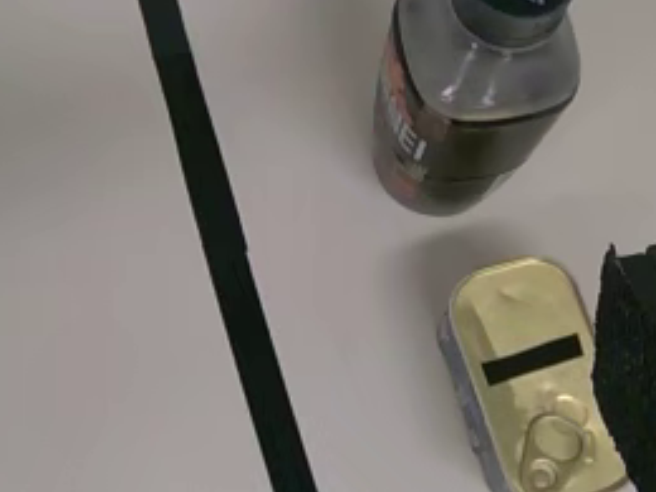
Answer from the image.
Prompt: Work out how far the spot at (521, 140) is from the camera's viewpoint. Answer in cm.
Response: 38.4 centimetres

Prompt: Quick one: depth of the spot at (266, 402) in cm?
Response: 43.9 centimetres

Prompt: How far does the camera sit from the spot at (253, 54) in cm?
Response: 49.0 centimetres

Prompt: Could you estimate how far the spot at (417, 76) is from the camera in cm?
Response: 36.0 centimetres

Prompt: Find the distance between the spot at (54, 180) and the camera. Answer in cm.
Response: 46.4 centimetres

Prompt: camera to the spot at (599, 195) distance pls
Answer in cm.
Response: 48.0 centimetres

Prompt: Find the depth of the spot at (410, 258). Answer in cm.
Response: 46.3 centimetres

